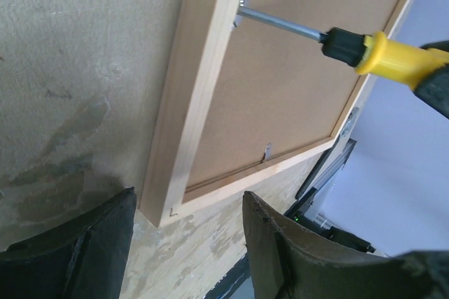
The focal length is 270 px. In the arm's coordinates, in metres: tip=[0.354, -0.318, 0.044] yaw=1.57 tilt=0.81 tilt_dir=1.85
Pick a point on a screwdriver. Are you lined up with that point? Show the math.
Screwdriver: pixel (378, 56)
Spot straight below the gripper: (179, 188)
Error right in the picture ≈ 0.062 m
Error up in the picture ≈ 0.075 m
Picture right, in the arm's axes = (cos(yaw), sin(yaw)) = (cos(1.57), sin(1.57)) = (0.001, 1.000)
Picture up, in the arm's axes = (-sin(yaw), cos(yaw)) = (-1.000, 0.001)
Move = error right × picture right + error up × picture up = 0.062 × (0.001, 1.000) + 0.075 × (-1.000, 0.001) = (-0.075, 0.062) m
New position = tip + move = (0.354, -0.318) + (-0.075, 0.062) = (0.279, -0.256) m
Length of the move = √((-0.075)² + 0.062²) = 0.097 m
Lined up (within 0.02 m)? 0.097 ≥ 0.02, so no
